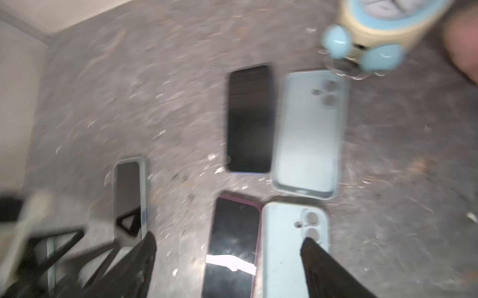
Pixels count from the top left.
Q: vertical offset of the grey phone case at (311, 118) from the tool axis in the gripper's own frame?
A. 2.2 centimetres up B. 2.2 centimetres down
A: A
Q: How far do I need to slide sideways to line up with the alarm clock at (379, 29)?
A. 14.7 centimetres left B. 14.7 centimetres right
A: B
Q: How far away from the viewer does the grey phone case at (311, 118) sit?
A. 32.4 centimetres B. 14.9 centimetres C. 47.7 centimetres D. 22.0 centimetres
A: D
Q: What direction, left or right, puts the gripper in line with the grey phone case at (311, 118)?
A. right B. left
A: A
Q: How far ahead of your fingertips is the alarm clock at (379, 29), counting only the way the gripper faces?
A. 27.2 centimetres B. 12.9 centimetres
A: B
